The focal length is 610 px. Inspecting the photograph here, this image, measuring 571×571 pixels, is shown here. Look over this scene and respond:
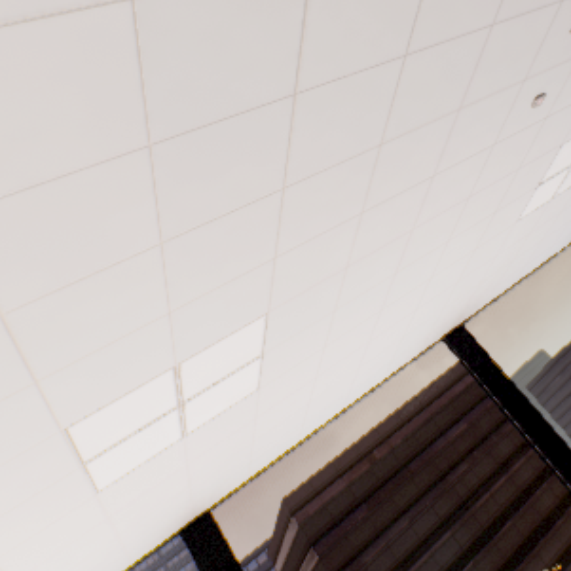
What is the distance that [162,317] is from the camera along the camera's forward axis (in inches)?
106

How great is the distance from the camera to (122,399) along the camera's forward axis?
10.1 feet

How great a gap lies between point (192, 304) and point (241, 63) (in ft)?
4.10

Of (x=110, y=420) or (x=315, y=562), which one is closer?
(x=110, y=420)

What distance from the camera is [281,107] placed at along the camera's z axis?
6.58 ft

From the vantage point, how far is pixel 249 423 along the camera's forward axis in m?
4.59

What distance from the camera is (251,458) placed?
210 inches

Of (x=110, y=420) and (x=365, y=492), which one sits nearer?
(x=110, y=420)

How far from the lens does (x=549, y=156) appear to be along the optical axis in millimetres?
4128

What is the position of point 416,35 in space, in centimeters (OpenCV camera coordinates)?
(47, -92, 208)

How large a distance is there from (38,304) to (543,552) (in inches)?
2654

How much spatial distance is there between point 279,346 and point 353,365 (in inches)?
60.3

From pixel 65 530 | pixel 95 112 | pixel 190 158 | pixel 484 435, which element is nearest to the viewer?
pixel 95 112

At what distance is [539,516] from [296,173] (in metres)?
67.6

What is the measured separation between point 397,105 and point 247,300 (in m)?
1.19

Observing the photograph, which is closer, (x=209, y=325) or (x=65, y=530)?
(x=209, y=325)

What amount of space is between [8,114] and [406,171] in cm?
190

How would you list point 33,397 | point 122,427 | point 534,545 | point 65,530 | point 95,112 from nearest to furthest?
point 95,112, point 33,397, point 122,427, point 65,530, point 534,545

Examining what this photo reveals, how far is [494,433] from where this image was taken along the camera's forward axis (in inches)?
2556

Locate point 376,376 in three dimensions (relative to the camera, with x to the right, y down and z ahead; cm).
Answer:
(89, 83, 600)

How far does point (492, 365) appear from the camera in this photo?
6.43 metres

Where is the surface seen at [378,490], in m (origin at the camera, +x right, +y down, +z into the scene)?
(9.27, 18.78, 61.91)

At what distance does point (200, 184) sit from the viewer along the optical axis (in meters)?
2.11
